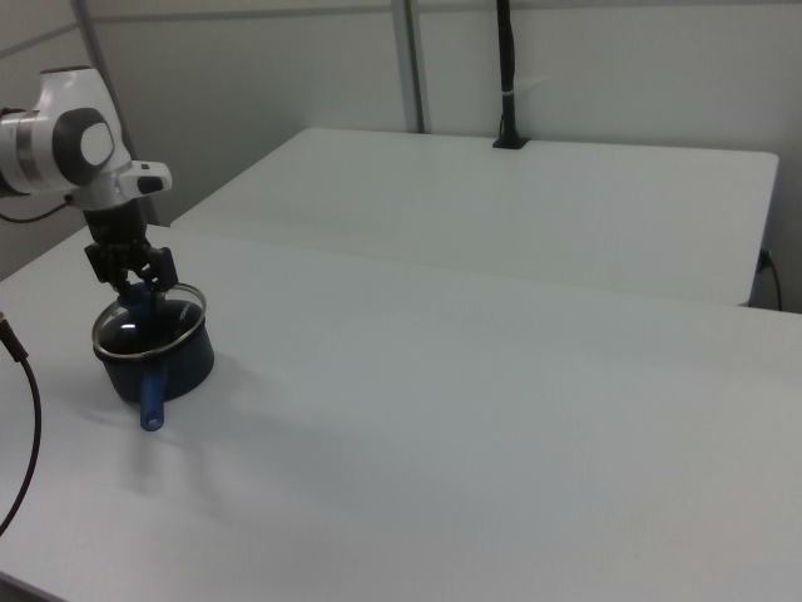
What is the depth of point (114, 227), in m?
1.04
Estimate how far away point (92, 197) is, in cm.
100.7
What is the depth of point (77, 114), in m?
0.92
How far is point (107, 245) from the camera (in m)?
1.05
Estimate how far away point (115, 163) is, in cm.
100.5
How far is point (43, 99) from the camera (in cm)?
91.9
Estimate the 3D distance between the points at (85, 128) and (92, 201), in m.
0.13
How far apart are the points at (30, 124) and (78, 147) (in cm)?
5.9
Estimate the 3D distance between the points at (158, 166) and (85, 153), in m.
0.16
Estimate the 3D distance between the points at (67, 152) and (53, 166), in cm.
2.3
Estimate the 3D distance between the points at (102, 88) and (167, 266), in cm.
25.2
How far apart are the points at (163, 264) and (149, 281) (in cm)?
4.1
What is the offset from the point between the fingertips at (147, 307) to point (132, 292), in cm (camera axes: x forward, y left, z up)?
0.8, 2.5, 2.3
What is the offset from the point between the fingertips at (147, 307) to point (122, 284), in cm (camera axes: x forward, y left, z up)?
-1.1, 3.4, 3.6
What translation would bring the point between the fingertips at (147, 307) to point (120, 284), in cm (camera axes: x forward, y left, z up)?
-1.3, 3.5, 3.6
